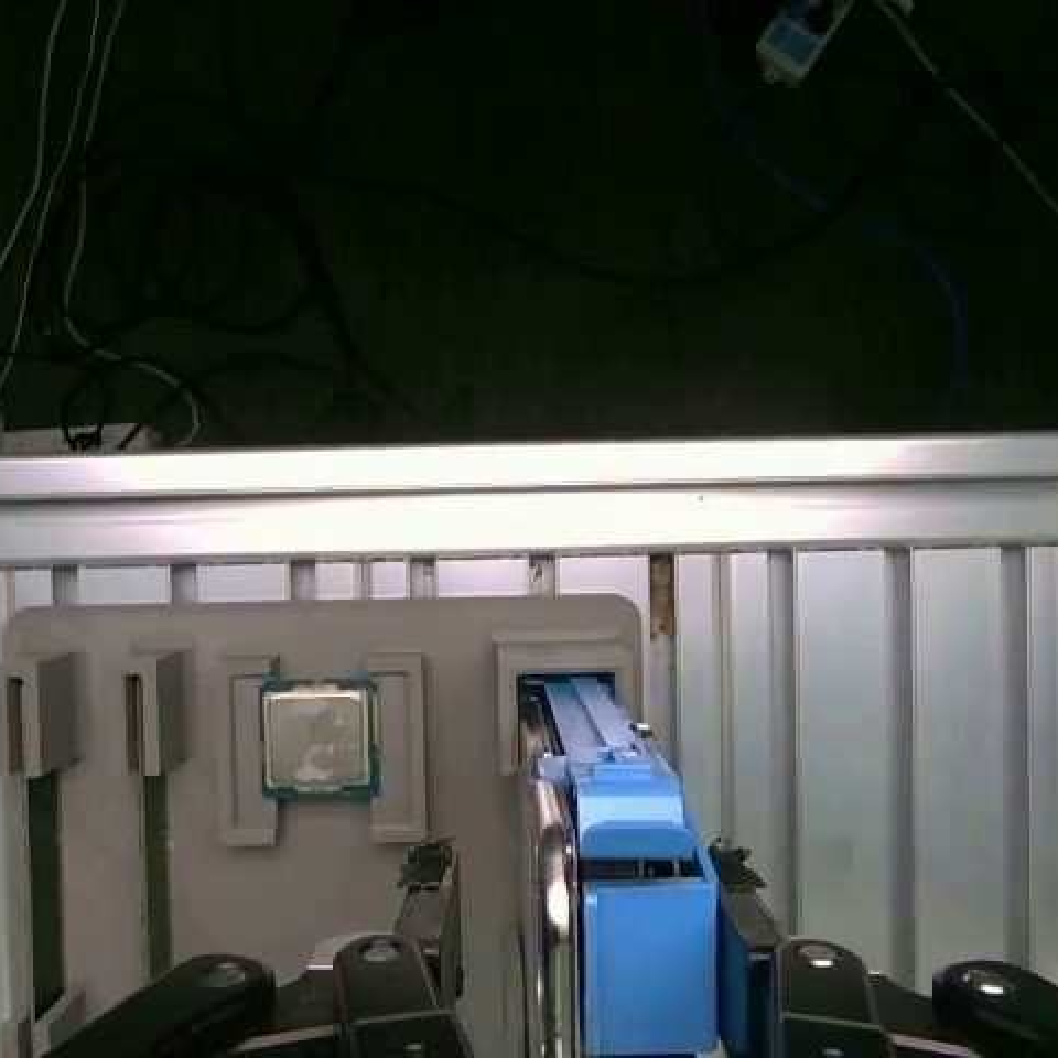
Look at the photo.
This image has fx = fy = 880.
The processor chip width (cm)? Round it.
4 centimetres.
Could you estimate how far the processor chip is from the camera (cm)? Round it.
27 centimetres.
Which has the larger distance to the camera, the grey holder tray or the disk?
The grey holder tray.
